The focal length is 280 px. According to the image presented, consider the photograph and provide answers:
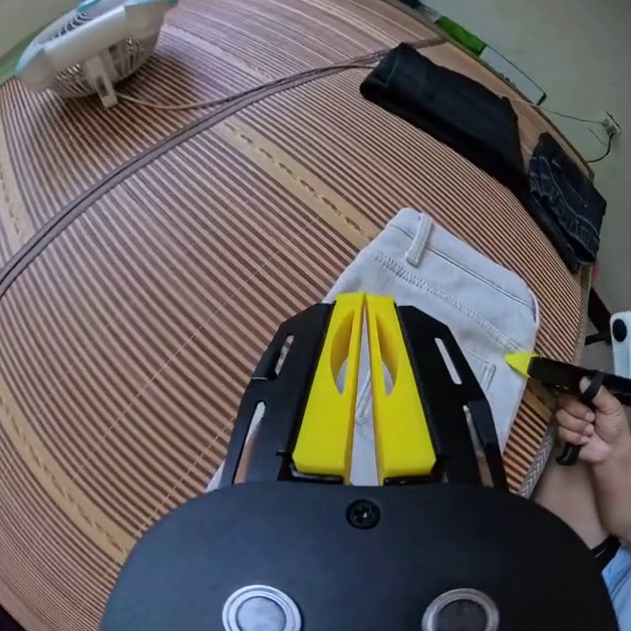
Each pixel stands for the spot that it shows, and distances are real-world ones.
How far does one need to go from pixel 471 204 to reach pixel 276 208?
393 millimetres

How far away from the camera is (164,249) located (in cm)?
34.3

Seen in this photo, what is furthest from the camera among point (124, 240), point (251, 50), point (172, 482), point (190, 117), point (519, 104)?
point (519, 104)

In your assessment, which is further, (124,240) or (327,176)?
(327,176)

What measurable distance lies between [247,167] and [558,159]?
95.4 centimetres

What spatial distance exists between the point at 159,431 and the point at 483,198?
695mm

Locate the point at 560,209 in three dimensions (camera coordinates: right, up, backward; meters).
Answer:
(0.629, 0.271, -0.517)

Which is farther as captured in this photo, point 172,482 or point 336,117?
point 336,117

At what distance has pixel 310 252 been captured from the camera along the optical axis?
38.4 cm

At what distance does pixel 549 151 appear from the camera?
0.61 metres

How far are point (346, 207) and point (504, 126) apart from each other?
62.2 cm

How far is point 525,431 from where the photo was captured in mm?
355

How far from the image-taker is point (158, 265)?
0.34 metres

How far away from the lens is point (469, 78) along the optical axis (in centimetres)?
61.7

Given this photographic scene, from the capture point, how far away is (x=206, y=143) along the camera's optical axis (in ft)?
1.30

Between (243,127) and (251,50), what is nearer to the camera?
(243,127)

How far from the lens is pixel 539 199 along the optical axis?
51.6cm

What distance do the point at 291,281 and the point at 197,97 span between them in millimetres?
424

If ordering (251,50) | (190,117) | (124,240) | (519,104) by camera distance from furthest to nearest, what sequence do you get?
(519,104) > (251,50) > (190,117) > (124,240)

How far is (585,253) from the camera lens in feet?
1.63

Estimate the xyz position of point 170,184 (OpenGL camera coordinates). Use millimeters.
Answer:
(-222, 188, -366)

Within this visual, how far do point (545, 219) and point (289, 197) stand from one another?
61.4 cm

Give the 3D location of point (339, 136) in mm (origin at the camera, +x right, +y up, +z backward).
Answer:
(36, 328, -456)
